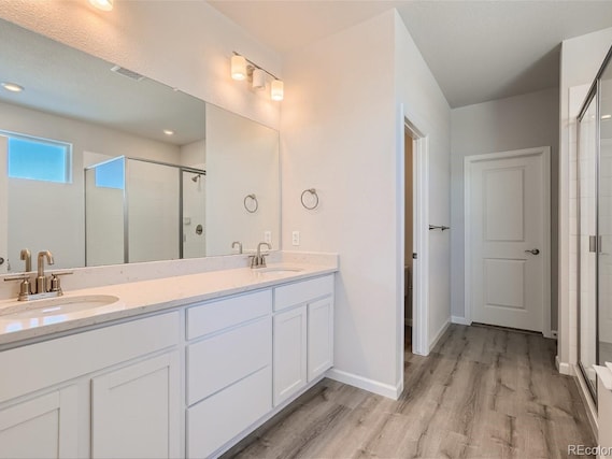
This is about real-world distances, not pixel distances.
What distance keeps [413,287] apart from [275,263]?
1.30 meters

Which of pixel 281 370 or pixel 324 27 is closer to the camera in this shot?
pixel 281 370

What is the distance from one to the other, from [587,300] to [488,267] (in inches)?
57.7

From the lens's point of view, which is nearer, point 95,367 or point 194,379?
point 95,367

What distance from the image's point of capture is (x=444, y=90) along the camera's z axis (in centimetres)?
347

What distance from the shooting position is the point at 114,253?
1.58m

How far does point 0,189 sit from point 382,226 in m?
2.05

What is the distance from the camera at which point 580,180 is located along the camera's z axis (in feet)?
8.08

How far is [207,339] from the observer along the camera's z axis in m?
1.37

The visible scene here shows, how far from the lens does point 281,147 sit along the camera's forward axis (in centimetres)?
267

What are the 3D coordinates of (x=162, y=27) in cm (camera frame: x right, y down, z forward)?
(-85, -119, 177)

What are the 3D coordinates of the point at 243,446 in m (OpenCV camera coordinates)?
(-0.34, 1.16, 1.62)

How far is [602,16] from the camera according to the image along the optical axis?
229 centimetres

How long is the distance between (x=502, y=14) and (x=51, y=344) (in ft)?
10.3

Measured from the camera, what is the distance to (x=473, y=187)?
12.7 ft

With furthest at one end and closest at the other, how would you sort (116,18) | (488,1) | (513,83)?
1. (513,83)
2. (488,1)
3. (116,18)

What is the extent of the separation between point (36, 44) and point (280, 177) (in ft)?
5.60

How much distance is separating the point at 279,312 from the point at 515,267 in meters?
3.18

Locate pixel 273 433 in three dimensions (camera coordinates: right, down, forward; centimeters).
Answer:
(-19, 116, 173)

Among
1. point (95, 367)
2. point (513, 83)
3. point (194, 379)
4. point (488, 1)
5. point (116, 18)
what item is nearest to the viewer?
point (95, 367)

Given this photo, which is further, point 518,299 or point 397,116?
point 518,299

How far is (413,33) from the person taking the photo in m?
2.42

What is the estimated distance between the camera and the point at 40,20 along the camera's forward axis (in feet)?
4.31
